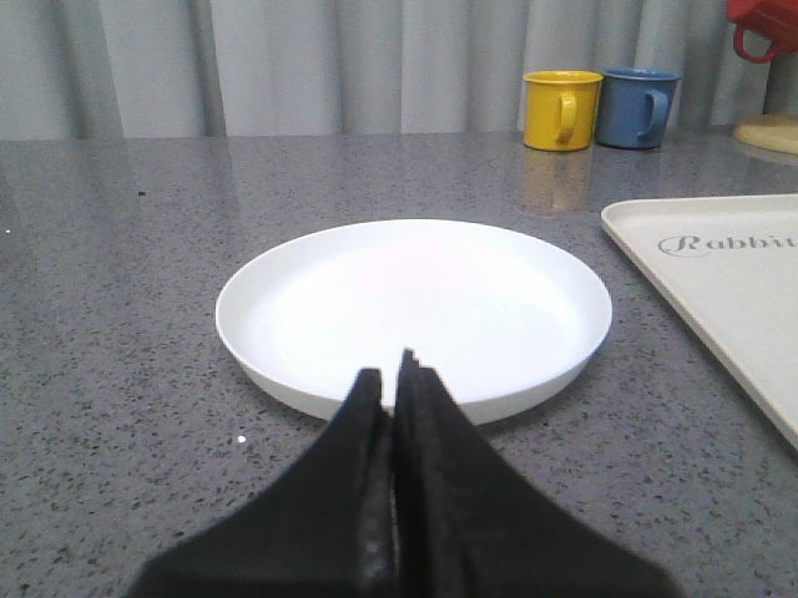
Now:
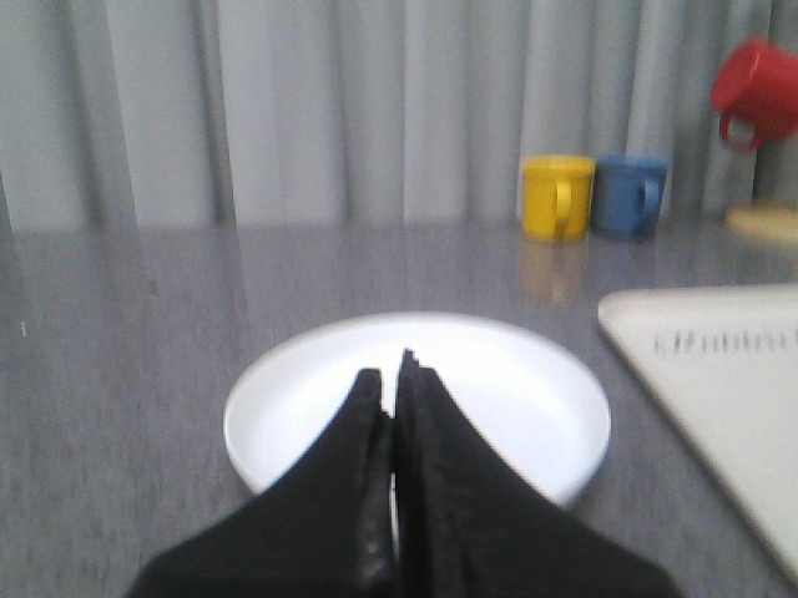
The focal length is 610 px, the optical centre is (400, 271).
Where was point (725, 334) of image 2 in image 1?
[731, 239]
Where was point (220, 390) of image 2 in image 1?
[211, 285]
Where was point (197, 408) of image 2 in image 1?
[188, 300]
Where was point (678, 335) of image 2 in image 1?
[683, 240]
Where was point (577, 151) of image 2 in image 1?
[584, 62]
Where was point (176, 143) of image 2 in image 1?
[162, 50]
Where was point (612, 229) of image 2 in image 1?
[618, 140]
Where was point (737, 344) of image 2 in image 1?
[744, 248]
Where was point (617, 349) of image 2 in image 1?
[620, 249]
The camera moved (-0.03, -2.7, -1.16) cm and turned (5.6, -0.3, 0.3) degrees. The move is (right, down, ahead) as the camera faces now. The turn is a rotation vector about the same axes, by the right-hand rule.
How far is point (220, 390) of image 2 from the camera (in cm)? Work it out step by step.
Same point in image 1: (211, 285)
Lens distortion: small
Without the rotation = (211, 285) rotated by (-5.6, 0.3, -0.3) degrees = (213, 346)
Shift in y = 346 - 390 = -44 px
Pixels from centre = 346 - 271 = 75 px
Depth = (focal length · move down - pixels from centre · move ahead) / shift = (610 · (-2.7) - 75 · (-1.16)) / (-44) = (-1647 - (-87)) / (-44) = -1560 / (-44) = 35.5 cm
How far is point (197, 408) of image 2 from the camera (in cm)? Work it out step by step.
Same point in image 1: (188, 300)
Lens distortion: small
Without the rotation = (188, 300) rotated by (-5.6, 0.3, -0.3) degrees = (190, 361)
Shift in y = 361 - 408 = -47 px
Pixels from centre = 361 - 271 = 90 px
Depth = (focal length · move down - pixels from centre · move ahead) / shift = (610 · (-2.7) - 90 · (-1.16)) / (-47) = (-1647 - (-104.4)) / (-47) = -1542.6 / (-47) = 32.8 cm
